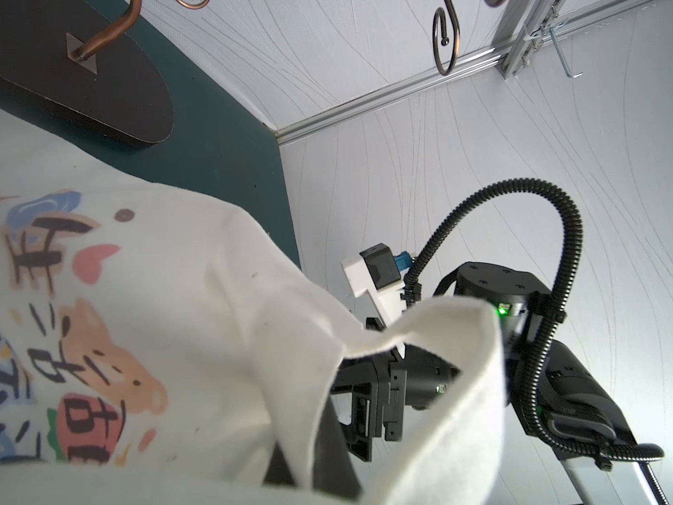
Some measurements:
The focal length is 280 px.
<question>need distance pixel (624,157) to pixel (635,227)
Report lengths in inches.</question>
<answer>Approx. 5.2 inches</answer>
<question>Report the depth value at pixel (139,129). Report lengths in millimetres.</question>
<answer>Approx. 274 millimetres</answer>
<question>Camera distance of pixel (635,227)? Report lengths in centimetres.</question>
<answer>Approx. 60.3 centimetres</answer>
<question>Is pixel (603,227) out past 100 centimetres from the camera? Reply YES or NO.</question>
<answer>NO</answer>
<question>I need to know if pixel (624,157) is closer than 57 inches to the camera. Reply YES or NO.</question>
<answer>YES</answer>
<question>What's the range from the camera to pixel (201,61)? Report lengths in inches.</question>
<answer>Approx. 18.3 inches</answer>
